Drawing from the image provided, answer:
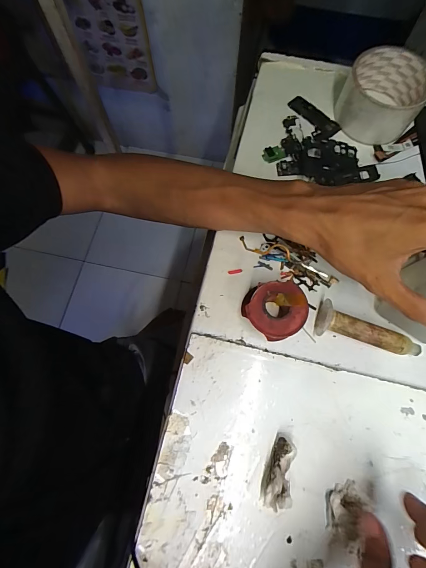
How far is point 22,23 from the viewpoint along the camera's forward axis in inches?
41.20

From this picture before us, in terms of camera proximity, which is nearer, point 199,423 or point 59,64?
point 199,423

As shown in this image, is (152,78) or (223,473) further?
(152,78)

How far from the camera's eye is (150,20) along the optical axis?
96.6 centimetres

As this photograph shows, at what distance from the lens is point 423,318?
0.22 m

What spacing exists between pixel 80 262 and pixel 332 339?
1218 mm

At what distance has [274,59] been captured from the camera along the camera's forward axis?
14.99 inches

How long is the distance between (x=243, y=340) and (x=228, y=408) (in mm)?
58

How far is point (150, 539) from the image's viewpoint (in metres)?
0.22

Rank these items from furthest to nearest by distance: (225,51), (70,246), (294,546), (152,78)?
(70,246) → (152,78) → (225,51) → (294,546)

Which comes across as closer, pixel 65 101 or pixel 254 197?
pixel 254 197

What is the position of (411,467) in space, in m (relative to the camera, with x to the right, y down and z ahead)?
(0.156, 0.144, 0.239)

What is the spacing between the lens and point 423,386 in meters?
0.26

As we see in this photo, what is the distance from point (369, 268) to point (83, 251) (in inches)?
49.26

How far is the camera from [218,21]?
0.92m

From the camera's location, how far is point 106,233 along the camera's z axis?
125.6cm

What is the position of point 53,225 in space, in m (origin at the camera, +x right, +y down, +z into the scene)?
(-0.661, -0.242, 1.255)

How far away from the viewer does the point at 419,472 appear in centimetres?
23.8

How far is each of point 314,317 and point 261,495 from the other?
0.489 ft

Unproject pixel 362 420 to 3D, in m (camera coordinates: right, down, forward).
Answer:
(0.123, 0.112, 0.249)

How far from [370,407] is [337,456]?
49 millimetres

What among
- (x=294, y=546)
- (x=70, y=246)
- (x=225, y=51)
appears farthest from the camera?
(x=70, y=246)

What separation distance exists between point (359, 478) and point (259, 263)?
0.19 m
